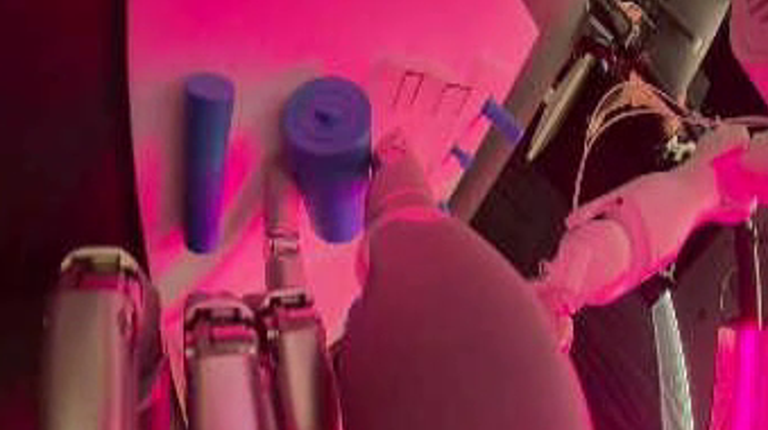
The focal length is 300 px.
I want to know how far the thin blue peg is from the camera.
(1) 4.7 cm
(2) 8.1 cm

2

Quick question, how long is the thin blue peg?
(1) 13.8 cm
(2) 23.6 cm
(3) 8.1 cm
(4) 4.7 cm

4

